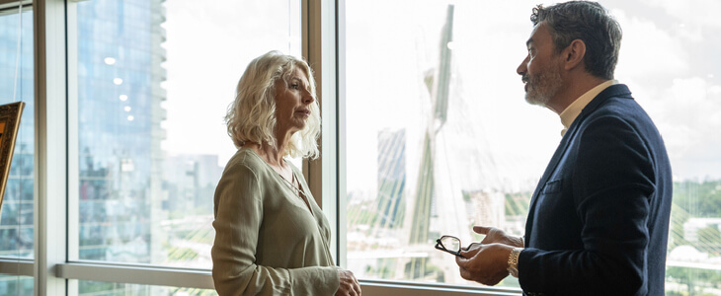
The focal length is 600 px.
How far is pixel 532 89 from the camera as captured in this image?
64.7 inches

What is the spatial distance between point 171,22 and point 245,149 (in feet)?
5.73

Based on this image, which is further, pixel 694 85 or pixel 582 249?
pixel 694 85

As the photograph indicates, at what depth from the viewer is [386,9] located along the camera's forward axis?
2.89m

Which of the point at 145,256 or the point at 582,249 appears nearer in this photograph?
the point at 582,249

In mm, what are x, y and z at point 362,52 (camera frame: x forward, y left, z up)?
(2926, -12, 468)

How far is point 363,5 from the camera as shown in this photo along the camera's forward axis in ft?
9.64

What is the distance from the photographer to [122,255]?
3525 mm

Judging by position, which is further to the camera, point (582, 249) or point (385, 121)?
point (385, 121)

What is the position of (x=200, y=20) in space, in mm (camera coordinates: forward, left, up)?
(3346, 897, 719)

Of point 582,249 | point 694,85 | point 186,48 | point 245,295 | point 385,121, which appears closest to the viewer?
point 582,249

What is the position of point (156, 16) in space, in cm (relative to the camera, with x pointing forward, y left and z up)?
(351, 120, 78)

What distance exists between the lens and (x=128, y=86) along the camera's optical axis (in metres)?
3.57

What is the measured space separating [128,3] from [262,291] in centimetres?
246

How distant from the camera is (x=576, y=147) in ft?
4.61

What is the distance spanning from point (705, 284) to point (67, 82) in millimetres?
3635

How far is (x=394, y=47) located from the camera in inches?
112

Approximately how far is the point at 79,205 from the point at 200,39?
1368mm

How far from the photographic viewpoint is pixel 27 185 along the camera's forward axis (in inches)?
148

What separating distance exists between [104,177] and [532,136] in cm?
256

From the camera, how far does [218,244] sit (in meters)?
1.85

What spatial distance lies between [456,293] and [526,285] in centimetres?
125

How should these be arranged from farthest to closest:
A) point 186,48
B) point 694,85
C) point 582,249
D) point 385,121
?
point 186,48 > point 385,121 > point 694,85 > point 582,249
